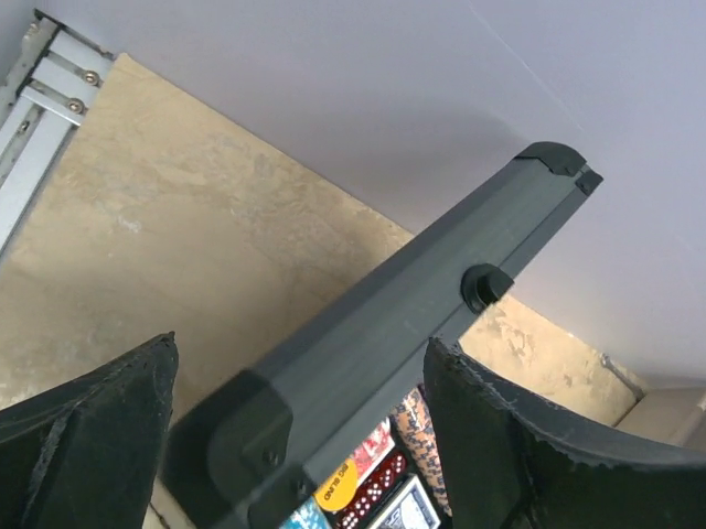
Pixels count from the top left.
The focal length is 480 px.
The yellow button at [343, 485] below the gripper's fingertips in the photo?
yes
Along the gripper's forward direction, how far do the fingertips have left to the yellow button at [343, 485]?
about 5.5 cm
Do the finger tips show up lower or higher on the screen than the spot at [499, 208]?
lower
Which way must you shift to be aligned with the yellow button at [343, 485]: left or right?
right
